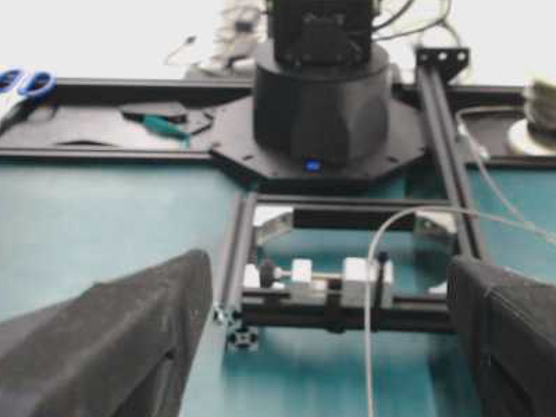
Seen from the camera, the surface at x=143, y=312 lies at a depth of 134 mm.
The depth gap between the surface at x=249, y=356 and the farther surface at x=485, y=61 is 454 mm.
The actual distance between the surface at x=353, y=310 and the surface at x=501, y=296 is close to 433 mm.
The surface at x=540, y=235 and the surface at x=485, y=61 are 375 mm apart.
